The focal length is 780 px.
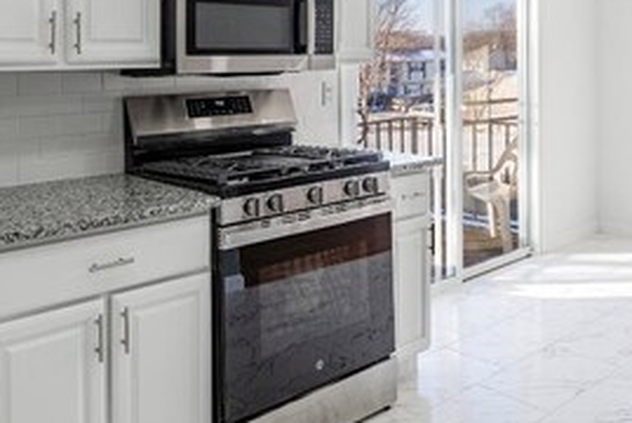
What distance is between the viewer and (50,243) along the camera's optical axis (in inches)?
89.3

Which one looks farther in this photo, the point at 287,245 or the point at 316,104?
the point at 316,104

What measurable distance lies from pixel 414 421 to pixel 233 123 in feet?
4.71

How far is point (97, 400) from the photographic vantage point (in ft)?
8.06

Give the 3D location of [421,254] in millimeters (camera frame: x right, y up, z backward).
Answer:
(484, -188, -3612)

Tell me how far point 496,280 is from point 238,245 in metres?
2.86

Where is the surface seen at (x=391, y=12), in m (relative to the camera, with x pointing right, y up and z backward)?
(0.44, 1.15, -4.42)

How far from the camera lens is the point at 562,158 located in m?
5.86

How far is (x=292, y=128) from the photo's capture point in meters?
3.64

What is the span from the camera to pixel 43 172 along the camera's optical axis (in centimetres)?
291

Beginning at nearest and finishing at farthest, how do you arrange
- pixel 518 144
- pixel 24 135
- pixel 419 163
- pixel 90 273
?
pixel 90 273 < pixel 24 135 < pixel 419 163 < pixel 518 144

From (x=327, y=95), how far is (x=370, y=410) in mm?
1532

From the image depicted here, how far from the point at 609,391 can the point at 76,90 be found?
254 cm

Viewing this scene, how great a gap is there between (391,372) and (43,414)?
1476mm

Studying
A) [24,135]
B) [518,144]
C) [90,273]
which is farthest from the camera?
[518,144]

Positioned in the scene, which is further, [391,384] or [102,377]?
[391,384]

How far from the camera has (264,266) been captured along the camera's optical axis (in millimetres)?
2791

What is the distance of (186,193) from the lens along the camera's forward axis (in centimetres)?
268

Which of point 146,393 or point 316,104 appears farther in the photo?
point 316,104

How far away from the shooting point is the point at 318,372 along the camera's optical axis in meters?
3.04

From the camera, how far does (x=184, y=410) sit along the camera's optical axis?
269cm

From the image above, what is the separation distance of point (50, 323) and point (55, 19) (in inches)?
38.4

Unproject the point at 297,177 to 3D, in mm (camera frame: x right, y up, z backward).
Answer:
(-67, 130, -2851)
